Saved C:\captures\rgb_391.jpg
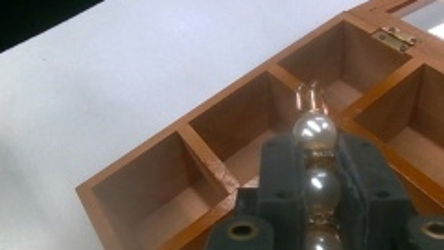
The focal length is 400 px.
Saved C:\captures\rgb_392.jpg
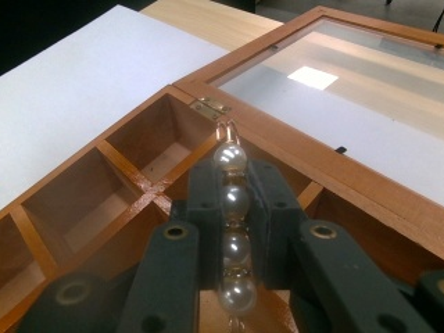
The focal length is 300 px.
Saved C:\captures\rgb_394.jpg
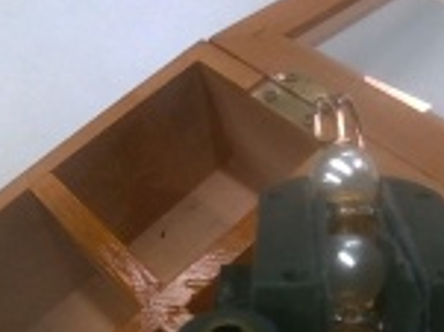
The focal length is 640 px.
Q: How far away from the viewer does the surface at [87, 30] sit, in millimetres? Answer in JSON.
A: {"value_mm": 311}
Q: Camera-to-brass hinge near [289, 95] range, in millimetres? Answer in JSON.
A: {"value_mm": 182}
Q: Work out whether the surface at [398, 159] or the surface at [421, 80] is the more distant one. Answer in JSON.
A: {"value": "surface at [421, 80]"}
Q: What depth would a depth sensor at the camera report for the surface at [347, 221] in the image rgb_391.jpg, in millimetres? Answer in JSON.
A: {"value_mm": 78}
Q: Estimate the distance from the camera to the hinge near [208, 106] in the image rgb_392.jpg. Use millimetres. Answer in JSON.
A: {"value_mm": 200}
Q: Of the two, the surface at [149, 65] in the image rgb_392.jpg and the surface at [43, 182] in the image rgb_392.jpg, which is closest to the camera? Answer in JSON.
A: {"value": "surface at [43, 182] in the image rgb_392.jpg"}
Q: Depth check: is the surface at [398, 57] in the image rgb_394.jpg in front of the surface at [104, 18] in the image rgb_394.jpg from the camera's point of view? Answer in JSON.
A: {"value": true}
